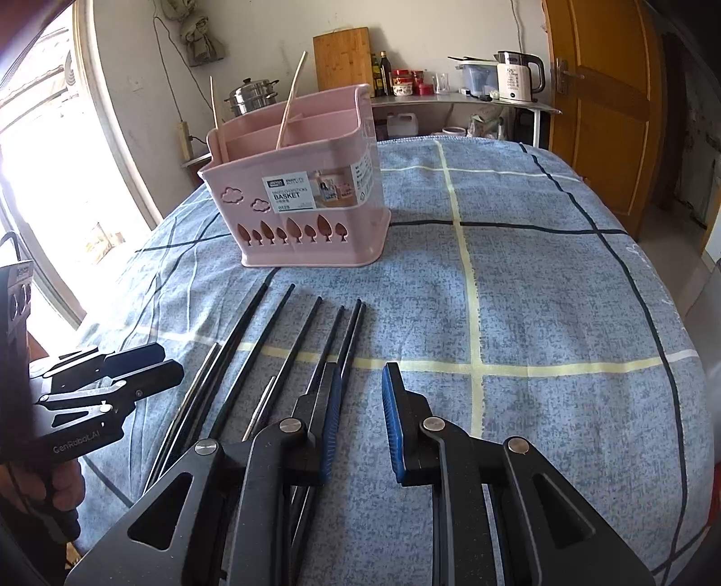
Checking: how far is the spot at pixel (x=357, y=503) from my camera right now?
About 11.1 centimeters.
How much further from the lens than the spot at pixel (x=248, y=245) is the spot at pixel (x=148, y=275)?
It's 5.5 centimeters farther away.
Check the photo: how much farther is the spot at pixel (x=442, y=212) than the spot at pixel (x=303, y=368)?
My estimate is 9.3 centimeters.
